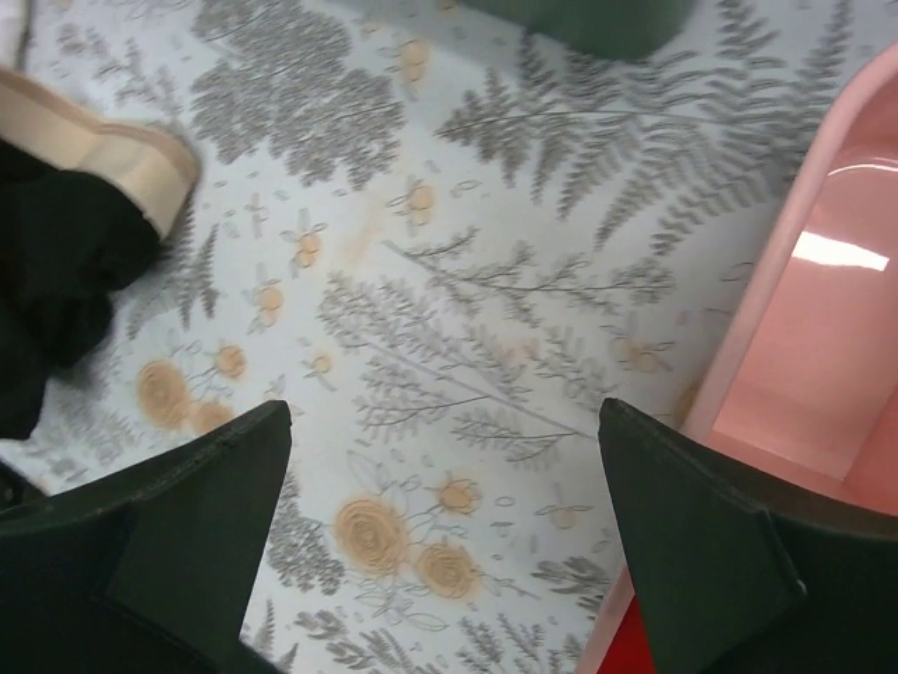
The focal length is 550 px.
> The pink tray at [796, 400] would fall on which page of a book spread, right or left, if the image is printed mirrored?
left
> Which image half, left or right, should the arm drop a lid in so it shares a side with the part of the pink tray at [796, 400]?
right
